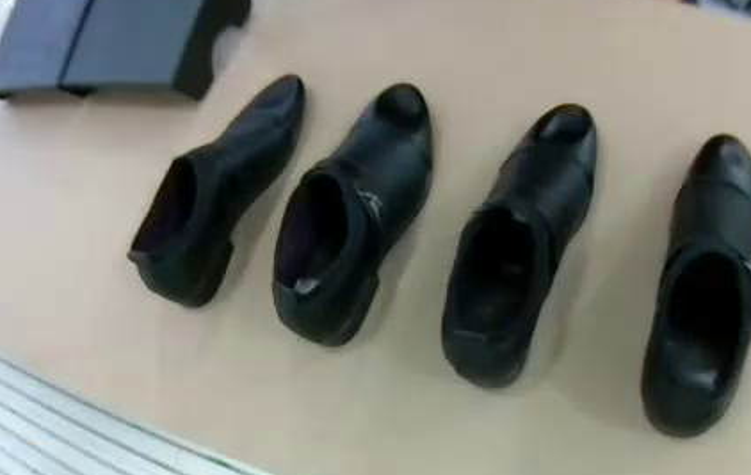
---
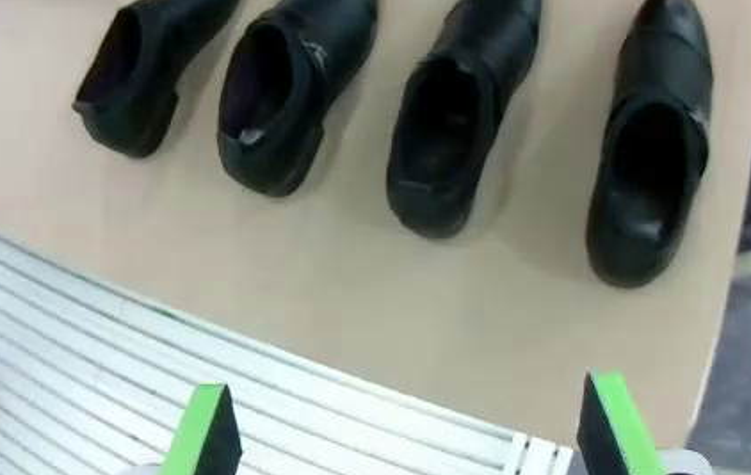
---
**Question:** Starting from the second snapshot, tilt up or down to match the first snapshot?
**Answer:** Up

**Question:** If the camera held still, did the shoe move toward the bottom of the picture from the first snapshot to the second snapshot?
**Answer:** No

